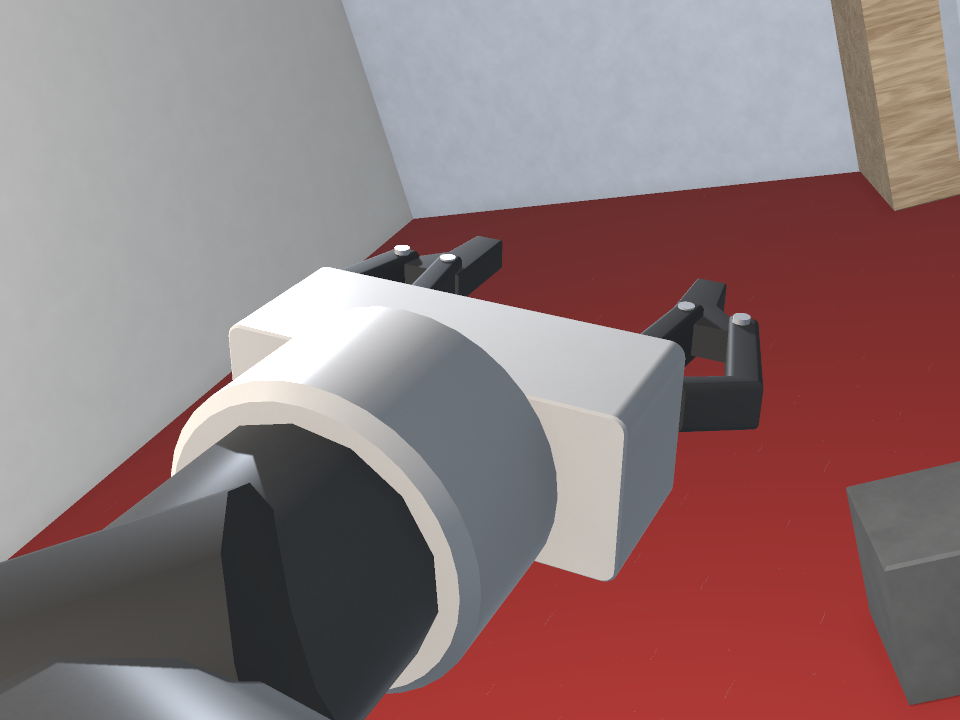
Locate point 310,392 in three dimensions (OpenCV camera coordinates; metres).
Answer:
(-0.031, 0.006, 0.232)

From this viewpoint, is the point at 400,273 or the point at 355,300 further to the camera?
the point at 400,273

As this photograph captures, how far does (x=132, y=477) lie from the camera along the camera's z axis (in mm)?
2798

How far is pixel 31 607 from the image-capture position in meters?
0.170

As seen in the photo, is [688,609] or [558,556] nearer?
[558,556]

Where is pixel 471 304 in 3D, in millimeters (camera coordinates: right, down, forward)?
(-2, -13, 301)

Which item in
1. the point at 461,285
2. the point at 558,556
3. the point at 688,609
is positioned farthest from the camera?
the point at 688,609

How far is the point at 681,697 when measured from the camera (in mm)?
1674

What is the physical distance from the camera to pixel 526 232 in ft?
11.496

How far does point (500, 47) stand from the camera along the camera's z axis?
348.1cm

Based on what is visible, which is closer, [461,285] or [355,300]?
[355,300]

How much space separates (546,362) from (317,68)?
339.5 cm

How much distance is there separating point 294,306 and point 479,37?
3.317 m

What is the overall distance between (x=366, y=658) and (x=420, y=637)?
0.073 ft

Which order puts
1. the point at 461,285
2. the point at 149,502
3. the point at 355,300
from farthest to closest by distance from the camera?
the point at 461,285 → the point at 355,300 → the point at 149,502

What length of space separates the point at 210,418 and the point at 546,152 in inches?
133.92

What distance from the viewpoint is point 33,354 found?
2682 mm

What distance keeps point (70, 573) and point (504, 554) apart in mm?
92

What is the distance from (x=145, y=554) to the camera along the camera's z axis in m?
0.174

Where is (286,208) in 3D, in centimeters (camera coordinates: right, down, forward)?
(-52.6, -41.2, 340.3)

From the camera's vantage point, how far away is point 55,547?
0.602 feet

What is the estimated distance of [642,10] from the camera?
10.633 feet
